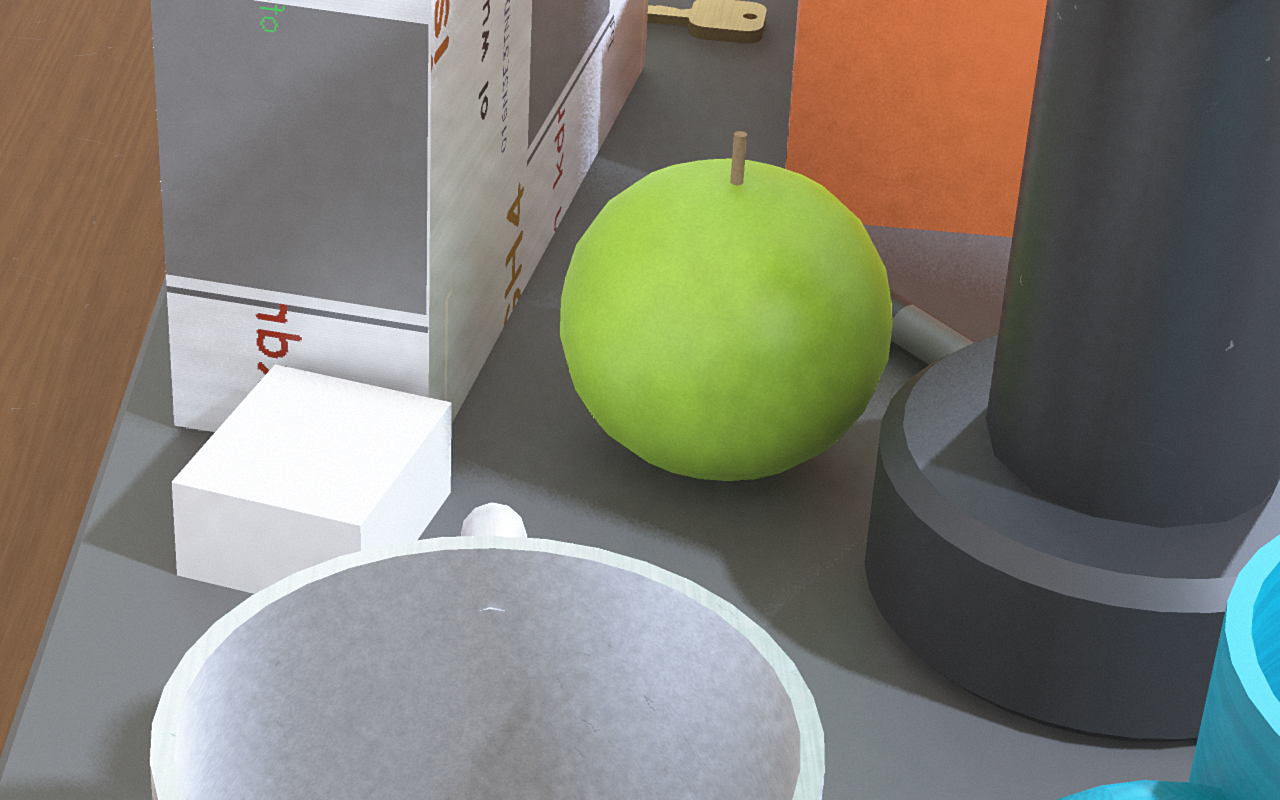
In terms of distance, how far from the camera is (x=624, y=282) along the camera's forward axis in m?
0.470

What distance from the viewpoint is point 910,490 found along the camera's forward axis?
17.41 inches

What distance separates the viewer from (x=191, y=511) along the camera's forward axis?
456mm

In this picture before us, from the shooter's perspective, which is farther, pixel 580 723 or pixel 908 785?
pixel 908 785

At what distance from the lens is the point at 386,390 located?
484 mm

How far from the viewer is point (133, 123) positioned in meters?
2.111

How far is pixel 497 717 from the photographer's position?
1.192ft

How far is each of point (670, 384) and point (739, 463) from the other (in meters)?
0.023

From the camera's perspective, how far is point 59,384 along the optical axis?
175.9 cm

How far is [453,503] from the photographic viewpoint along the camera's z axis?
19.25 inches

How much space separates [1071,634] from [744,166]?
0.112m

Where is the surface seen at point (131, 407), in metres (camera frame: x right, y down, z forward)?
(-0.103, 0.002, 0.512)

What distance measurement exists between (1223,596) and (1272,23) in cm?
9.7

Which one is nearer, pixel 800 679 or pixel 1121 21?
pixel 800 679

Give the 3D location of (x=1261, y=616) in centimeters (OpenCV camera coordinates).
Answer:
(7.6, 2.6, 30.7)

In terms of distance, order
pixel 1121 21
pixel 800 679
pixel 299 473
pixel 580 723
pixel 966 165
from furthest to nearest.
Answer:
pixel 966 165
pixel 299 473
pixel 1121 21
pixel 580 723
pixel 800 679

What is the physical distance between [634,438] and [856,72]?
0.135 metres
